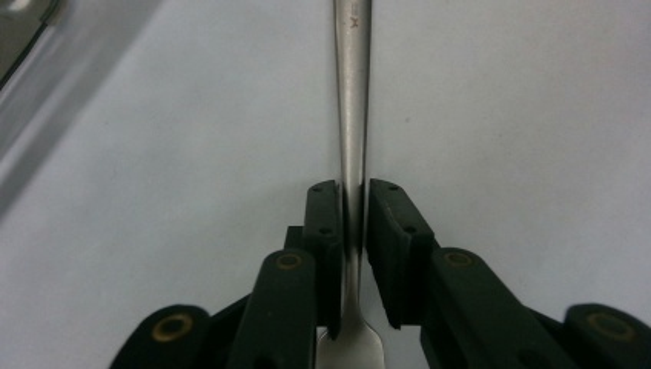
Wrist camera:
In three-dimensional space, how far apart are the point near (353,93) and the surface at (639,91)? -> Looks like 10.0 cm.
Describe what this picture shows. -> A black two-fingered gripper is positioned around the slim neck of a silver metal utensil lying on a plain pale surface.
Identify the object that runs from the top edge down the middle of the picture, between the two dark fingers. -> It is a silver metal utensil with a slim neck.
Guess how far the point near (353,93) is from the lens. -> It's about 10.9 cm away.
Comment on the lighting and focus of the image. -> The lighting is soft and somewhat dim, and the picture looks slightly soft in focus.
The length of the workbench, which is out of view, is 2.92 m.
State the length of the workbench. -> 2.92 m
